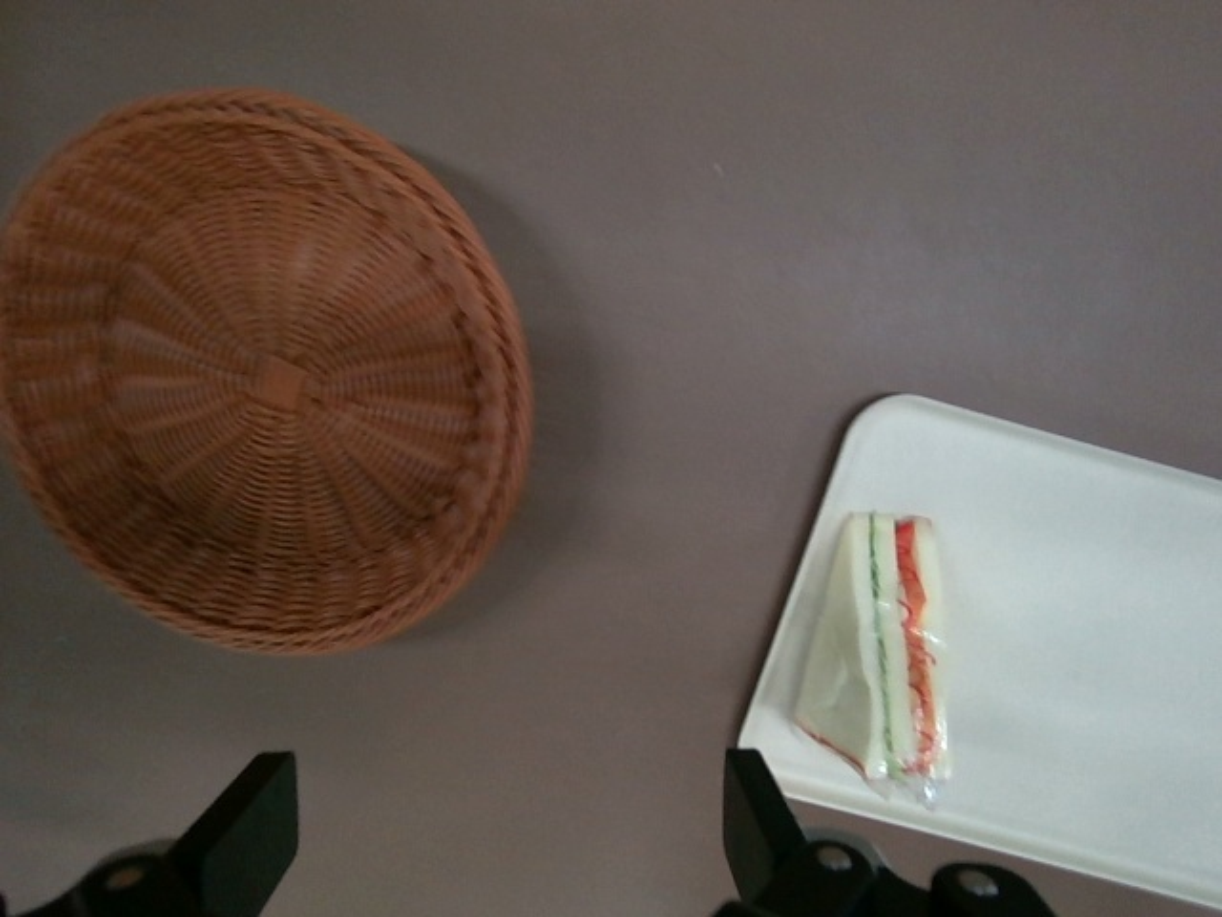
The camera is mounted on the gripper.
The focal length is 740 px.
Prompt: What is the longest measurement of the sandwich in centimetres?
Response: 15.1 cm

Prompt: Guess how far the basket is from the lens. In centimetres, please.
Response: 41.9 cm

